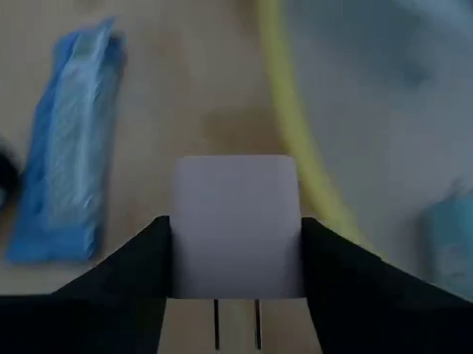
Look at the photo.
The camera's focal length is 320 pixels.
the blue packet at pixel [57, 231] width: 1.4 inches
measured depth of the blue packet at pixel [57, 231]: 5.2 inches
